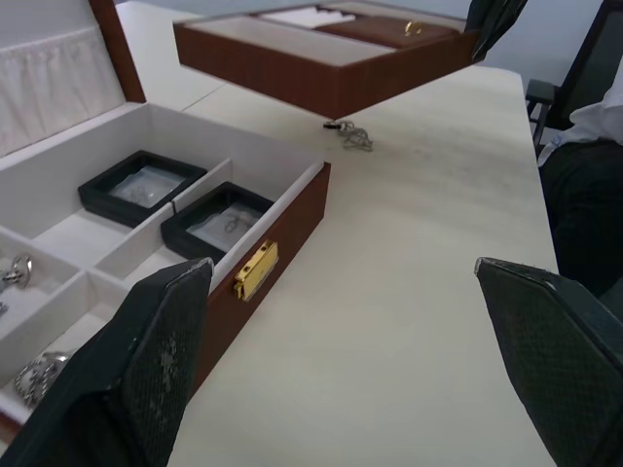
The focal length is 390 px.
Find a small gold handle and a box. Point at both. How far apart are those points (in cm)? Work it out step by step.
Small gold handle: pixel (254, 272), depth ≈ 20.1 cm
Box: pixel (275, 53), depth ≈ 22.0 cm
Offset across the image ≈ 12.4 cm
Depth offset = 22.0 − 20.1 = 1.9 cm
Straight-line distance = √(offset across the image² + depth offset²) = √(12.4² + 1.9²) = 12.5 cm
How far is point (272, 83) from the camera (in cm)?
23.0
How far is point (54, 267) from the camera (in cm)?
21.7
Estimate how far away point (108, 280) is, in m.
0.203
